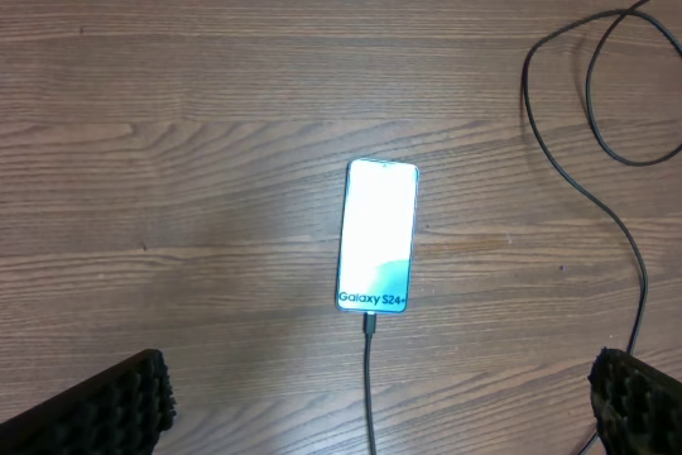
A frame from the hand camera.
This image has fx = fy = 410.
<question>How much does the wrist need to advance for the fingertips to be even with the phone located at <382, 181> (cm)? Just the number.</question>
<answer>34.2</answer>
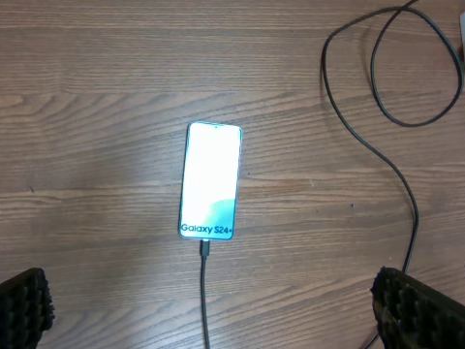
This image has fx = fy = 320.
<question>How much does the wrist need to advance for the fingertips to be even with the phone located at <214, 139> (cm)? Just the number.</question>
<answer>34.2</answer>
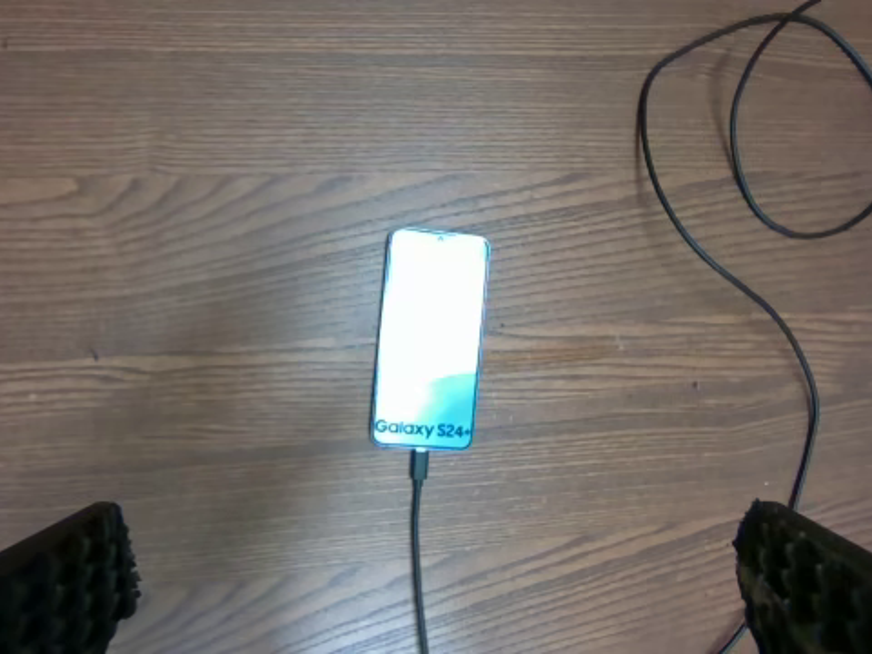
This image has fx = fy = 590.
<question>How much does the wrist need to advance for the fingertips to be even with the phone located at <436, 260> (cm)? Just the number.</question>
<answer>34.2</answer>
